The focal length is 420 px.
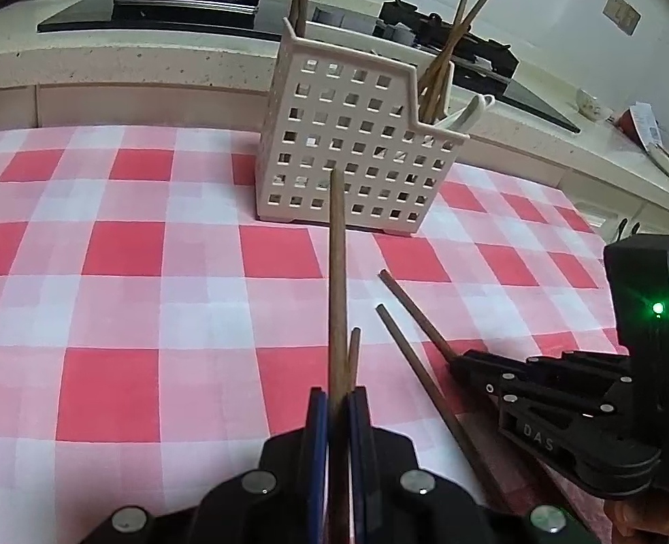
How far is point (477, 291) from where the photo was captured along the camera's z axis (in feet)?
1.122

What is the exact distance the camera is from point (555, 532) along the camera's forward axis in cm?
5.9

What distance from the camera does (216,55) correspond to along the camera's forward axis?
347 millimetres

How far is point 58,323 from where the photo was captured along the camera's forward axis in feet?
0.686

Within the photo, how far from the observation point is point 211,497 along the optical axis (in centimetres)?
7.1

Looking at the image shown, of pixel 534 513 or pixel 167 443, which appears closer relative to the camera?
pixel 534 513

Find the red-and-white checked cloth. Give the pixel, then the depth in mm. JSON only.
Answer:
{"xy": [103, 327], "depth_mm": 218}

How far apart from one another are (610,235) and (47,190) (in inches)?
37.50

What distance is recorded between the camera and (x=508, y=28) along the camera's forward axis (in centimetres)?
95.6

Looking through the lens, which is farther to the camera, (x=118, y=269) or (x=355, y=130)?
(x=355, y=130)

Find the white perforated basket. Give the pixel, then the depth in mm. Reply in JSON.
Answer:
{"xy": [354, 164], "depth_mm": 309}

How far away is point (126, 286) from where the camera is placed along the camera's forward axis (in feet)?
0.802

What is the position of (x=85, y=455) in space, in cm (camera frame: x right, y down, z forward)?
(-12.1, 8.6, 16.3)

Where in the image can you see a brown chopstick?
(337, 273)

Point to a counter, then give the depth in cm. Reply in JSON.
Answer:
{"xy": [69, 55], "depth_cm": 29.7}

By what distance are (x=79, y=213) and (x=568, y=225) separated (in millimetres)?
577

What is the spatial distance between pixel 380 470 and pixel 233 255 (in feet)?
0.751

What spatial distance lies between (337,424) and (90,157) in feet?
1.150

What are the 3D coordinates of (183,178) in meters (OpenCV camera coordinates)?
(-0.131, -0.082, 0.344)

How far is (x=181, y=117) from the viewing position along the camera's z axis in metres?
0.402

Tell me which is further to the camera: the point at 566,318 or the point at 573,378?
the point at 566,318
